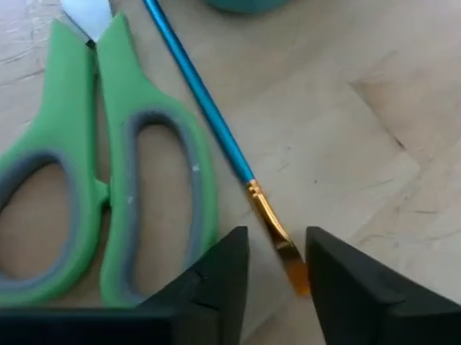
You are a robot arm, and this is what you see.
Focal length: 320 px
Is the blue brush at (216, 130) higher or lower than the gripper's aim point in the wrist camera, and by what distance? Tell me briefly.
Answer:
About 4 cm up.
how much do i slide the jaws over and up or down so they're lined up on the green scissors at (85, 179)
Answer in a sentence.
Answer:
That's 5 cm left and 3 cm up.
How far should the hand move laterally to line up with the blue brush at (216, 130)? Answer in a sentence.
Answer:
It comes to 2 cm left.
